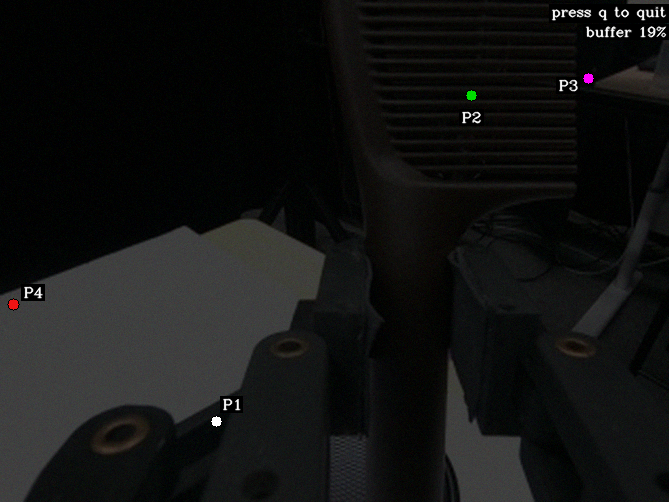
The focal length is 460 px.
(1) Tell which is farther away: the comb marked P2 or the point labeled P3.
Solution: point labeled P3
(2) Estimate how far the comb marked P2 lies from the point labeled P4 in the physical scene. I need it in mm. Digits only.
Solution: 524
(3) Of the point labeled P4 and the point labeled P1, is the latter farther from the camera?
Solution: no
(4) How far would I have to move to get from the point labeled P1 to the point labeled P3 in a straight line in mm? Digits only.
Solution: 1457
